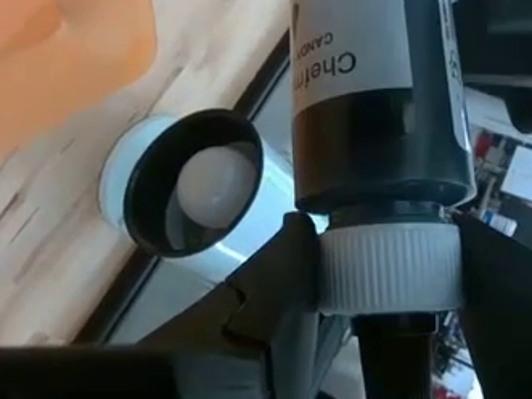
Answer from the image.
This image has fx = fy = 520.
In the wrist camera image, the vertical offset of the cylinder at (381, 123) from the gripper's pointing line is 2.6cm up.
